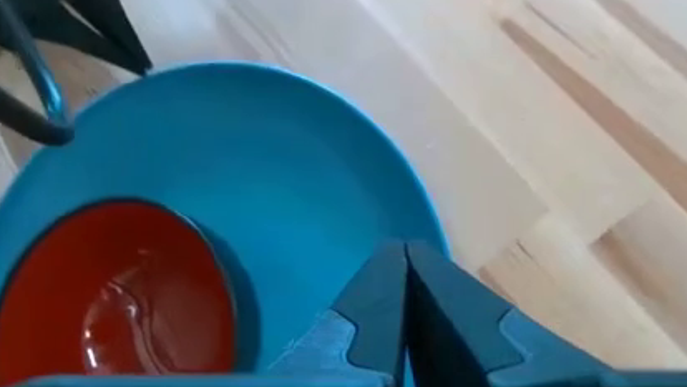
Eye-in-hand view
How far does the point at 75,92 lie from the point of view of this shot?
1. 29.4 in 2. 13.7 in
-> 2
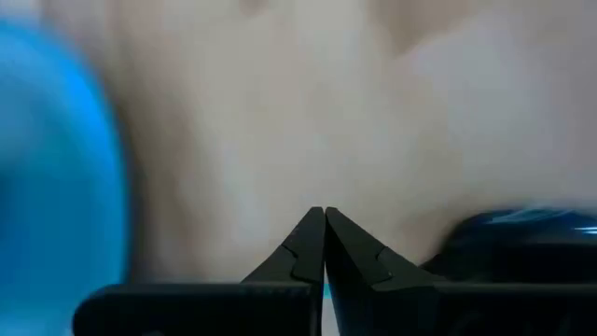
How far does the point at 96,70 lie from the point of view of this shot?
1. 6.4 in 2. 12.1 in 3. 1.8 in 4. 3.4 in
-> 1
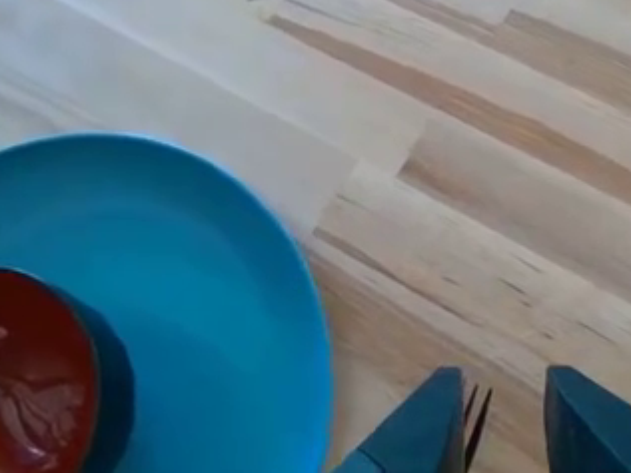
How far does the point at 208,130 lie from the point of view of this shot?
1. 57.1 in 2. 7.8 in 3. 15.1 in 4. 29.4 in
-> 3
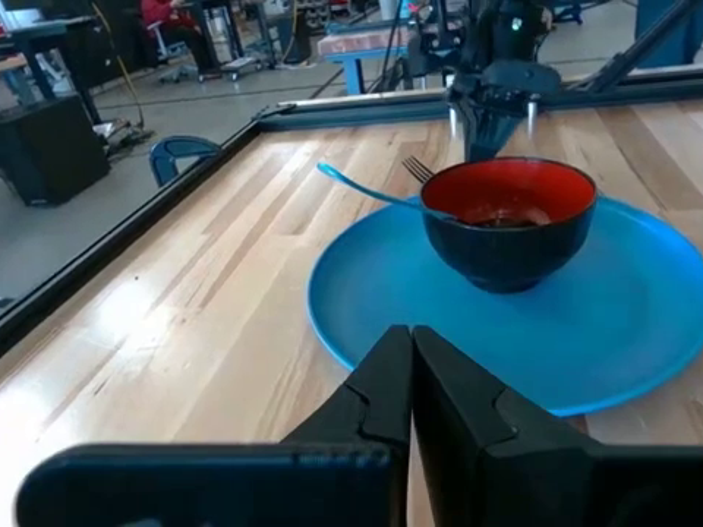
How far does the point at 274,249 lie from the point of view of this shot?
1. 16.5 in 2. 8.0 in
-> 1
